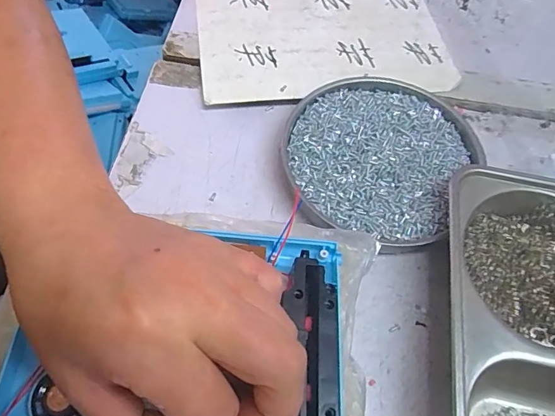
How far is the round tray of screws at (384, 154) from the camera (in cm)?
32.0
